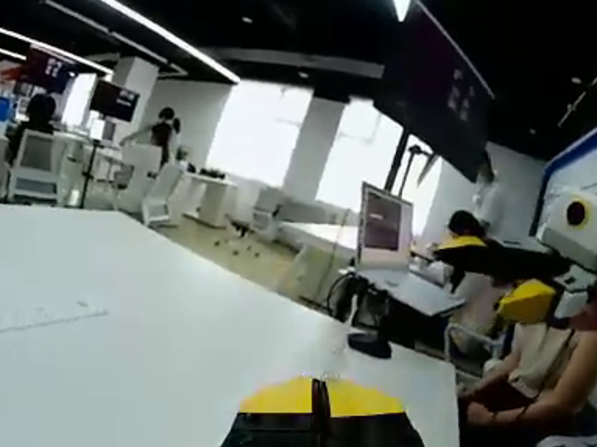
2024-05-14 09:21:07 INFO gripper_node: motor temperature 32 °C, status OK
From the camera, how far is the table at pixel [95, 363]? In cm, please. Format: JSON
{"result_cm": 33.2}
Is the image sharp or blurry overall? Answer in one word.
Blurry
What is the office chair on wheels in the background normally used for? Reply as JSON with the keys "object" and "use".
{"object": "office chair", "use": "sitting on"}
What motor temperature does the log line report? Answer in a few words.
32 °C
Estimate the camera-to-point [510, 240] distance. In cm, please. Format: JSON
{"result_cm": 26.0}
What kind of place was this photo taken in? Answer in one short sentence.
It was taken in an open indoor workspace that looks like an office or lab.
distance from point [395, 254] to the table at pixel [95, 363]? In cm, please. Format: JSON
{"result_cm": 87.3}
